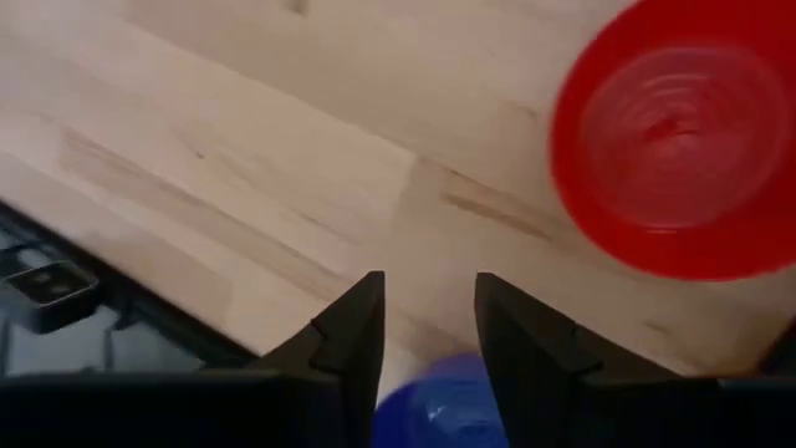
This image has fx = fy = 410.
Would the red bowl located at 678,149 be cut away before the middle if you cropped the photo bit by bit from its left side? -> no
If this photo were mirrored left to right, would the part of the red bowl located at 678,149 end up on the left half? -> yes
